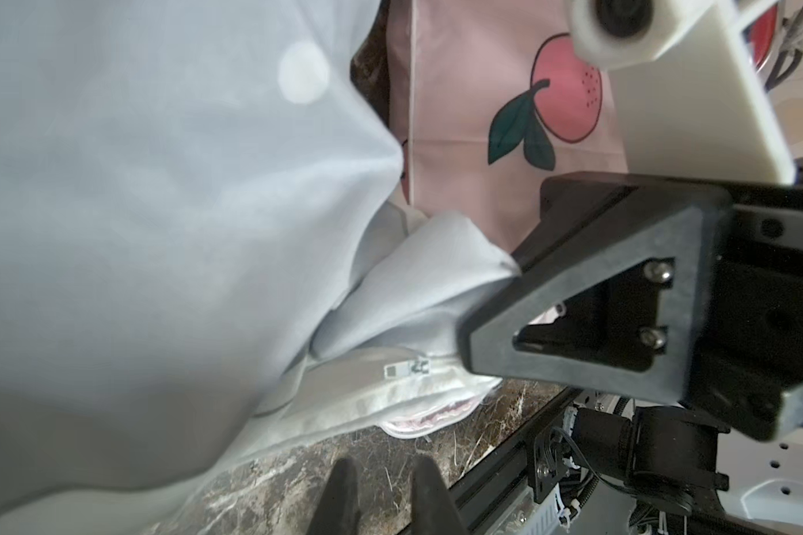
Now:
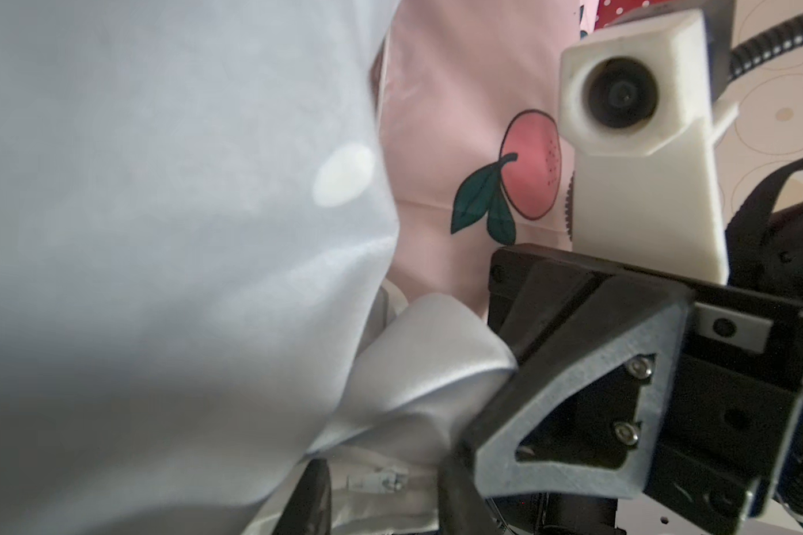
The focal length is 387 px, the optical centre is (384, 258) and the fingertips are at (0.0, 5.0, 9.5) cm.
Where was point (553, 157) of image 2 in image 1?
[591, 78]
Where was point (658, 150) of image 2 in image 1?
[668, 51]
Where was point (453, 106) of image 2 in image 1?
[479, 43]
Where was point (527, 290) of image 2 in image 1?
[554, 211]
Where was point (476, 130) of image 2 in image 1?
[505, 62]
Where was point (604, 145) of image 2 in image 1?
[617, 56]
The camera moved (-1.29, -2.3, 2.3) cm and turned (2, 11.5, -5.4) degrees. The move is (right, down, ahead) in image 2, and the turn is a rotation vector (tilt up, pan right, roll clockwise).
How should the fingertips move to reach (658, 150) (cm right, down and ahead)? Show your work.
Same point in image 1: (668, 51)
Lens distortion: small
Corrected for the turn = (668, 51) rotated by (-2, -11.5, 5.4) degrees = (574, 111)
Parallax in x = 574 - 658 = -84 px
Pixels from centre = 574 - 384 = 190 px
Depth = (focal length * move right - pixels from centre * move ahead) / parallax = (387 * (-1.29) - 190 * 2.3) / (-84) = (-499.23 - 437) / (-84) = -936.23 / (-84) = 11.1 cm
Right of the camera ~ 7.9 cm
Down from the camera ~ -2.9 cm
Offset = (right, down, depth) - fingertips = (7.9, -2.9, 11.1) - (0.0, 5.0, 9.5) = (7.9, -7.9, 1.6) cm
Would the fingertips close on that exact spot? no
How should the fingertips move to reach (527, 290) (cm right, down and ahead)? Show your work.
Same point in image 1: (554, 211)
Lens distortion: small, but non-square pixels can throw off triangulation
Depth ~ 13.5 cm
Right of the camera = (x - centre x) * depth / focal length = (527 - 384) * 13.5 / 387 = 5.0 cm
Down from the camera = (y - centre y) * depth / focal length = (290 - 258) * 13.5 / 387 = 1.1 cm
Offset = (right, down, depth) - fingertips = (5.0, 1.1, 13.5) - (0.0, 5.0, 9.5) = (5.0, -3.9, 4.0) cm
Would the fingertips close on that exact spot? no
